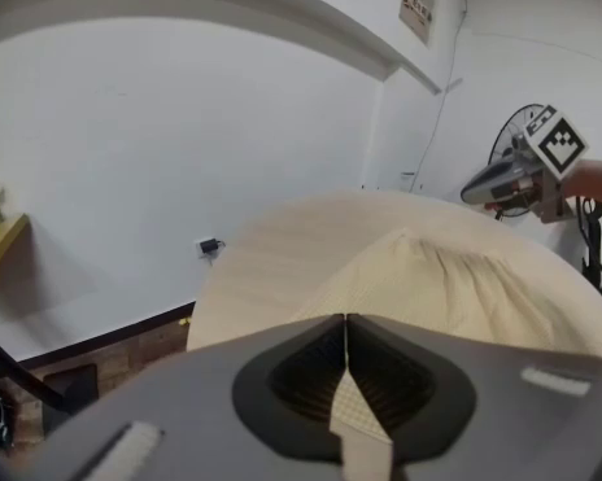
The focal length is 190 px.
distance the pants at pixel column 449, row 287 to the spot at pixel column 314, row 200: 41.0 centimetres
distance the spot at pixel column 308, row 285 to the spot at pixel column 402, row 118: 138.0 centimetres
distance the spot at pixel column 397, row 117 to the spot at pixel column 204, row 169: 120.2 centimetres
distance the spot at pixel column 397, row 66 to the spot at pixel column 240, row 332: 145.7 centimetres
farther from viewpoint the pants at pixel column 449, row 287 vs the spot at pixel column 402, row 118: the spot at pixel column 402, row 118
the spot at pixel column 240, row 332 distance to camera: 21.7 centimetres
